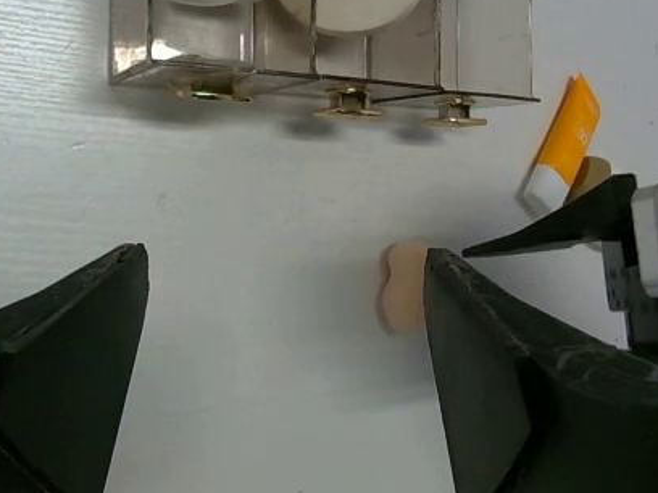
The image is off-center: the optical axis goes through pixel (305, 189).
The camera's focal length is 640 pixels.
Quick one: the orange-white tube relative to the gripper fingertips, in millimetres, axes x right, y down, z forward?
(201, -51, 322)
